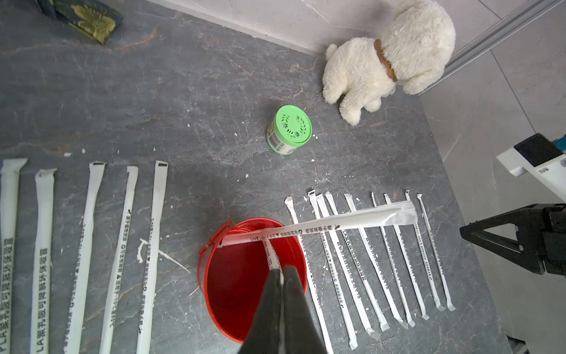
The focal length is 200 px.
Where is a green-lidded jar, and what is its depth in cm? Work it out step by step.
Position in the image: (289, 130)
Edges: (277, 153), (301, 110)
Size in the image = √((301 - 277)² + (153 - 110)²) = 49 px
Real size ≈ 8.0 cm
Depth = focal length × real size / size in the image = 200 × 8.0 / 49 = 32.7 cm
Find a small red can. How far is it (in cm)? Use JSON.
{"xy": [232, 293], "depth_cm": 24.8}
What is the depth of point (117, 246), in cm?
22.4
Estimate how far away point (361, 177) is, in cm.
42.9
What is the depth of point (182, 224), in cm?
26.0
